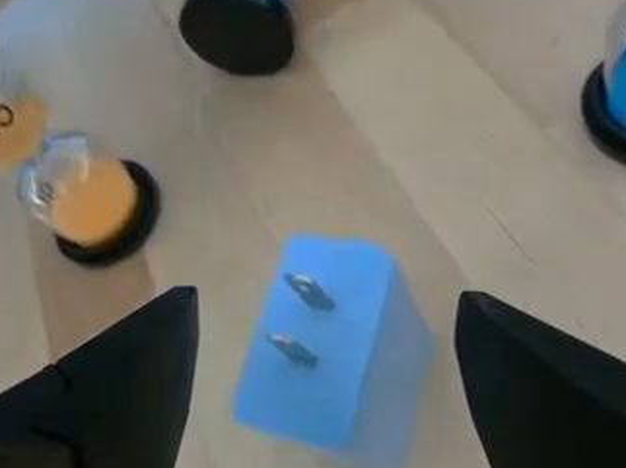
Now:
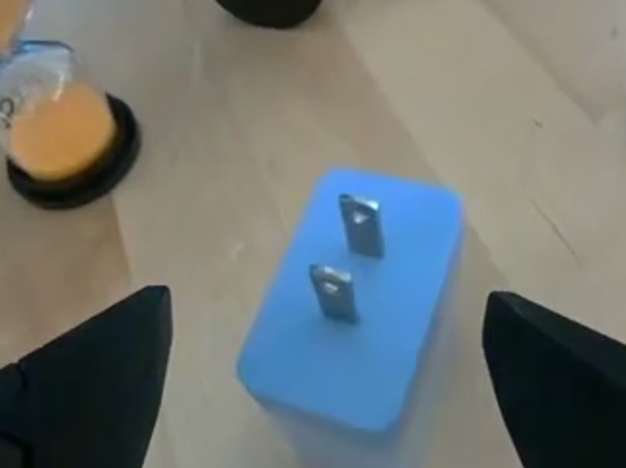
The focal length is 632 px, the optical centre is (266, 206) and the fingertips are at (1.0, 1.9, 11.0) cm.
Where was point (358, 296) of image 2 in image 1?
[314, 343]
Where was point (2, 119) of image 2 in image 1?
[44, 205]
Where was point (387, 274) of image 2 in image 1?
[335, 322]
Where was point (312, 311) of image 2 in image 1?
[280, 358]
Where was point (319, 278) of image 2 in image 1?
[274, 341]
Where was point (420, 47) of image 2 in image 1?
[386, 77]
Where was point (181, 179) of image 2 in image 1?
[196, 227]
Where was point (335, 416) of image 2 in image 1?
[303, 438]
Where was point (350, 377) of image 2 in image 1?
[312, 407]
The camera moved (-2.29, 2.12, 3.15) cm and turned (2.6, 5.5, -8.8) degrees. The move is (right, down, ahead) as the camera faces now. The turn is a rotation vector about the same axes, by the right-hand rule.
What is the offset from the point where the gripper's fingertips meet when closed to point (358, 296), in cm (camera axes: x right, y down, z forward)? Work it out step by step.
Match in image 1: (314, 343)
Lens distortion: small
With the camera's turn undone = (314, 343) rotated by (-2.6, -5.5, 8.8) degrees = (230, 374)
Shift in x = 230 − 358 = -128 px
Pixels from centre = 230 − 266 = -36 px
Depth = (focal length × move right − pixels from centre × move ahead) ÷ shift = (632 × (-2.29) − (-36) × 3.15) ÷ (-128) = (-1447.28 − (-113.4)) ÷ (-128) = -1333.88 ÷ (-128) = 10.4 cm
Right of the camera = (x − centre x) × depth ÷ focal length = (358 − 266) × 10.4 ÷ 632 = 1.5 cm
Down from the camera = (y − centre y) × depth ÷ focal length = (296 − 206) × 10.4 ÷ 632 = 1.5 cm
From the fingertips = (right, down, depth) − fingertips = (1.5, 1.5, 10.4) − (1.0, 1.9, 11.0) = (0.5, -0.4, -0.6) cm
Would the fingertips close on that exact spot? yes
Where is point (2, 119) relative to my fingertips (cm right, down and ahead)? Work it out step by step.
Match in image 1: (44, 205)
Lens distortion: small
With the camera's turn undone = (44, 205) rotated by (-2.6, -5.5, 8.8) degrees = (-26, 194)
Shift in y = 194 − 119 = 75 px
Pixels from centre = 194 − 206 = -12 px
Depth = (focal length × move down − pixels from centre × move ahead) ÷ shift = (632 × 2.12 − (-12) × 3.15) ÷ 75 = (1339.84 − (-37.8)) ÷ 75 = 1377.64 ÷ 75 = 18.4 cm
Right of the camera = (x − centre x) × depth ÷ focal length = (2 − 266) × 18.4 ÷ 632 = -7.7 cm
Down from the camera = (y − centre y) × depth ÷ focal length = (119 − 206) × 18.4 ÷ 632 = -2.5 cm
From the fingertips = (right, down, depth) − fingertips = (-7.7, -2.5, 18.4) − (1.0, 1.9, 11.0) = (-8.7, -4.4, 7.4) cm
Would the fingertips close on that exact spot? no
